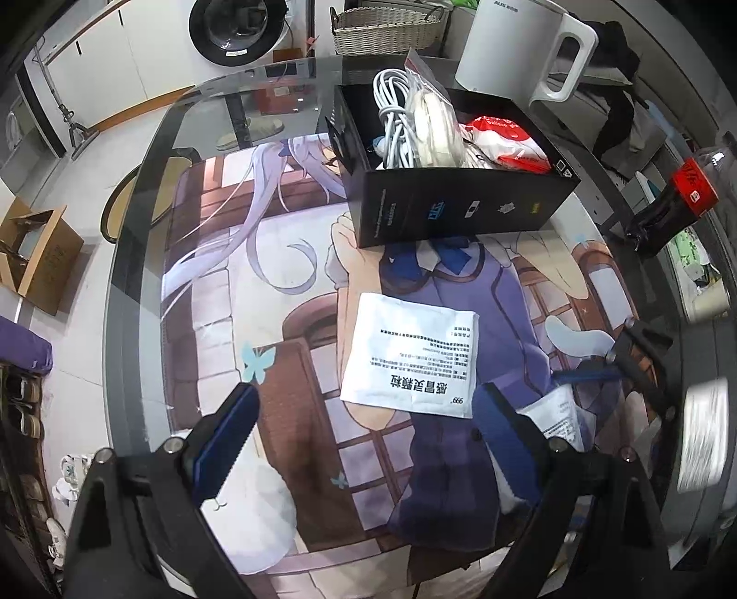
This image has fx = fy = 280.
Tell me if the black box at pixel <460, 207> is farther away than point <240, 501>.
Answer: yep
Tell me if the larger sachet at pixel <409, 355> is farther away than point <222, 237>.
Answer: nope
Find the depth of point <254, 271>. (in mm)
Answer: 190 mm
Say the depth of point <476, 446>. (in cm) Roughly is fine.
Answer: 16 cm
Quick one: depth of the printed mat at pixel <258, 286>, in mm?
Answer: 186 mm
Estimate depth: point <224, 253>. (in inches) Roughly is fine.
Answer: 8 in
